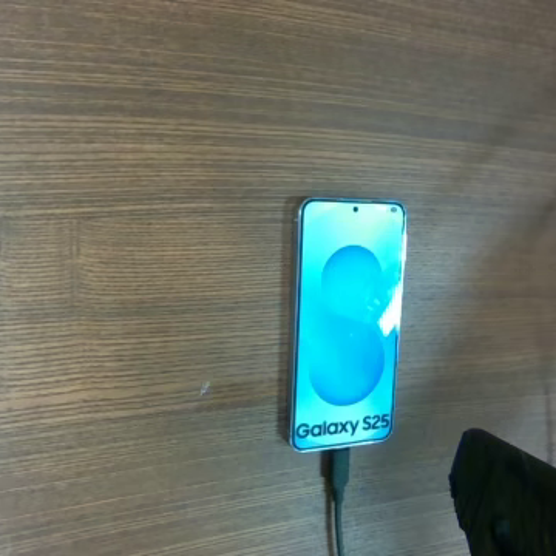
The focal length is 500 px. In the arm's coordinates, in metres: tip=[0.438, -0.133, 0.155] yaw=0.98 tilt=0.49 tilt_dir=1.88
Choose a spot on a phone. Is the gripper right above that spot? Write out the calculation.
Phone: pixel (348, 264)
Spot straight below the gripper: (106, 319)
Error right in the picture ≈ 0.137 m
Error up in the picture ≈ 0.029 m
Picture right, in the arm's axes = (cos(yaw), sin(yaw)) = (cos(0.98), sin(0.98)) = (0.557, 0.830)
Picture up, in the arm's axes = (-sin(yaw), cos(yaw)) = (-0.830, 0.557)
Move = error right × picture right + error up × picture up = 0.137 × (0.557, 0.830) + 0.029 × (-0.830, 0.557) = (0.052, 0.130) m
Goal = tip + move = (0.438, -0.133) + (0.052, 0.130) = (0.490, -0.003) m
Length of the move = √(0.052² + 0.130²) = 0.140 m
Lined up (within 0.02 m)? 0.140 ≥ 0.02, so no
